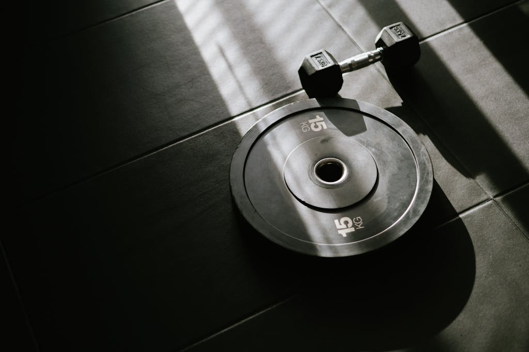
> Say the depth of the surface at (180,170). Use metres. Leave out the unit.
1.58
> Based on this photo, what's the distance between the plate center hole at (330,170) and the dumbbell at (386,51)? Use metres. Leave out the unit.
0.31
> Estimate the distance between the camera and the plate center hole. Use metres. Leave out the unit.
1.48
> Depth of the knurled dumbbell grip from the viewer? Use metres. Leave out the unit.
1.59
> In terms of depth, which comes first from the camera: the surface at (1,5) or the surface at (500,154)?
surface at (500,154)
